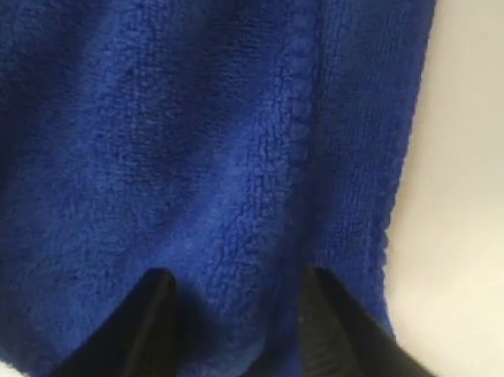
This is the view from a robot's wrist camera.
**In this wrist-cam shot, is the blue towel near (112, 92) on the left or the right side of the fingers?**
left

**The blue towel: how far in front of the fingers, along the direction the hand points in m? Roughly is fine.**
0.02

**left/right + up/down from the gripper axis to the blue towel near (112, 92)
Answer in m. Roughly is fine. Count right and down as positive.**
-0.03, -0.04

